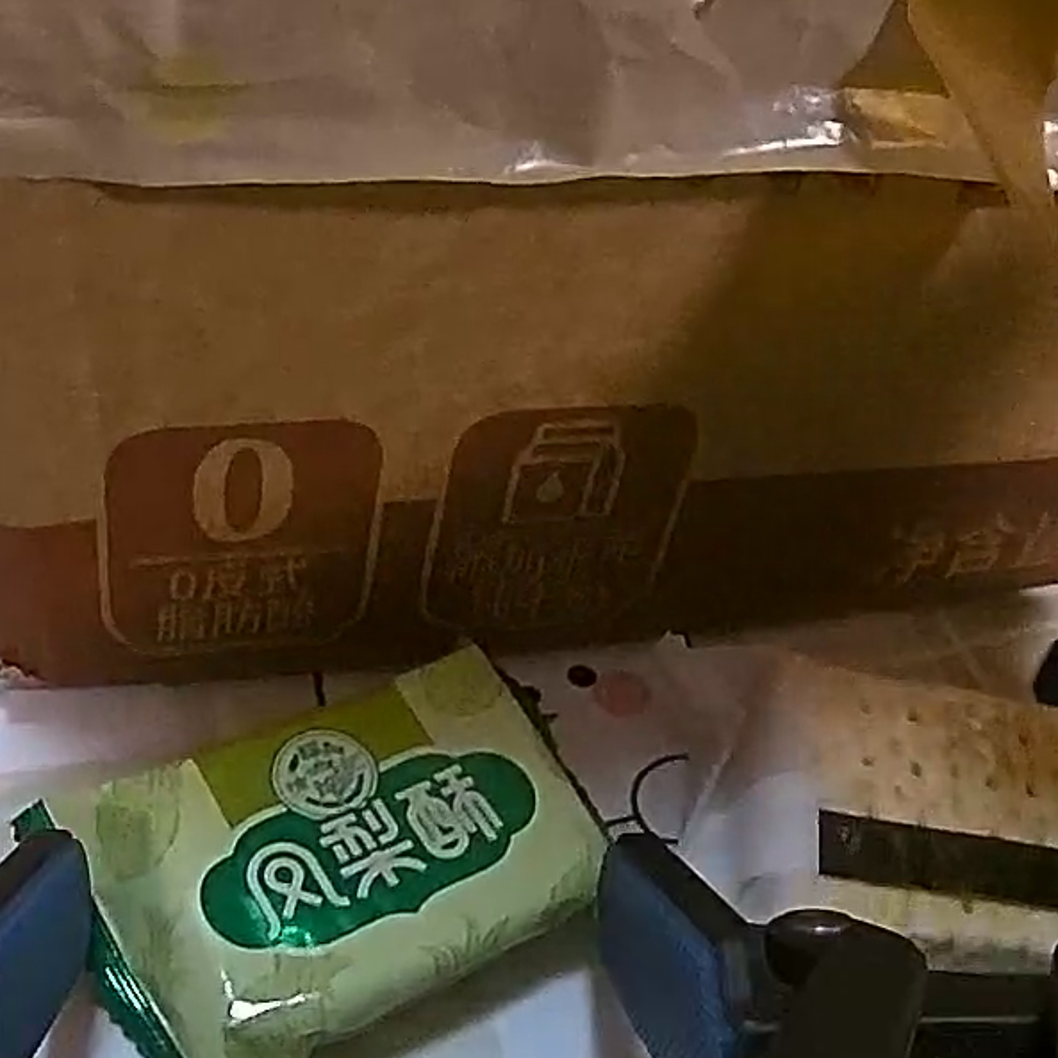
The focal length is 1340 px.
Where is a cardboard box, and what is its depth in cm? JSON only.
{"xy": [248, 423], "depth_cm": 16.1}
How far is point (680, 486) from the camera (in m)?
0.185
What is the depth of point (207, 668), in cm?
19.3
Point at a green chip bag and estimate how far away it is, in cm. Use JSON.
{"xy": [288, 882], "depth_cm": 15.9}
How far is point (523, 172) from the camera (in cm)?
13.8
